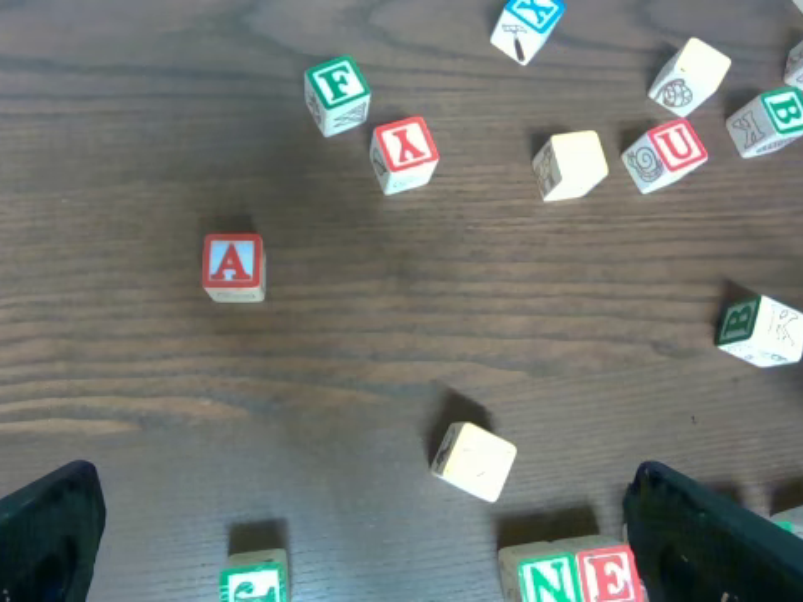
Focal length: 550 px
Given the wrist camera frame, should the end effector be moved up or down to point directly at the block at column 693, row 74?
Up.
How far in the gripper's pointing direction does the green-lettered cube at column 763, row 326 lie beyond the fingertips, in centimeters?
19.6 centimetres in the pointing direction.
How much does the wrist need to advance for the fingertips to be even with the block at column 693, row 74, in centimeters?
30.0 centimetres forward.
